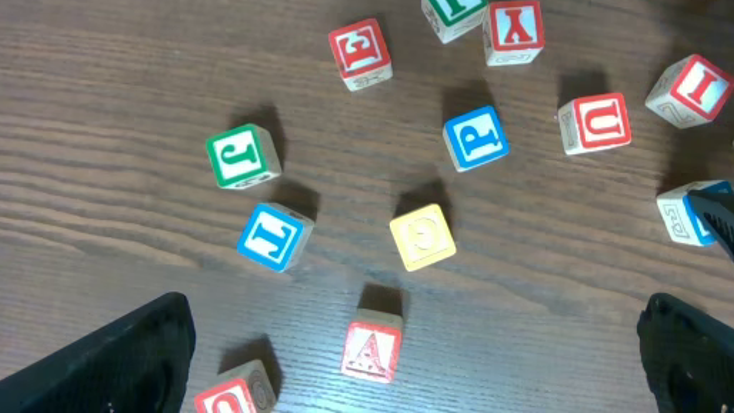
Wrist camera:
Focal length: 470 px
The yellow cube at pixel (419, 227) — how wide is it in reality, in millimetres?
Roughly 30mm.
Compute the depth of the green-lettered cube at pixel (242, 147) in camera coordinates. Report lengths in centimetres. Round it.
It's 27cm away.
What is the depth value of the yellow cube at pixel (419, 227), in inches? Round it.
Maybe 10in.
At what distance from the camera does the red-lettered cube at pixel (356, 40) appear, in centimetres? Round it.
27cm, roughly.
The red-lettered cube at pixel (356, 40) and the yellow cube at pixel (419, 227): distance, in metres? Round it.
Around 0.11m.
